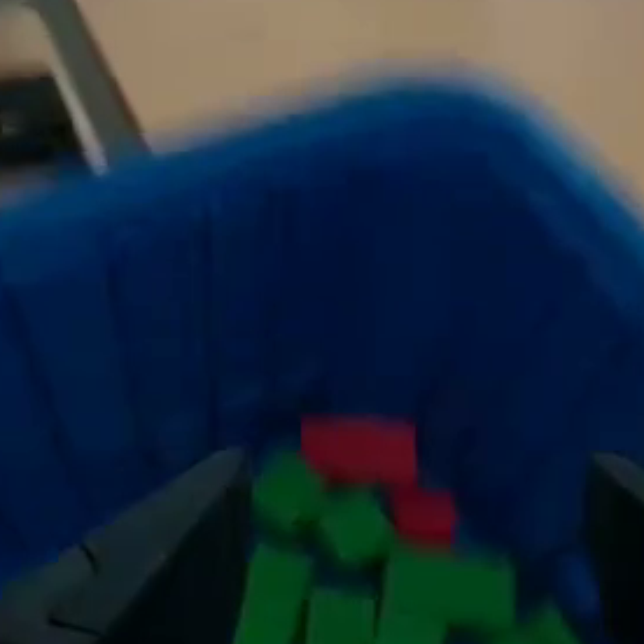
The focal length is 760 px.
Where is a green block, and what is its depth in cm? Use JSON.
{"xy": [341, 612], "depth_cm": 33.6}
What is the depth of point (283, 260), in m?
0.283
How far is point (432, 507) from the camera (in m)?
0.380
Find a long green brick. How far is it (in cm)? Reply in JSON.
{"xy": [278, 577], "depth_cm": 35.2}
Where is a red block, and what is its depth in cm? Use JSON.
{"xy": [355, 449], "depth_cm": 38.7}
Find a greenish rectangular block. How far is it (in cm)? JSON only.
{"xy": [456, 589], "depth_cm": 34.6}
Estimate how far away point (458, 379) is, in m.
0.348
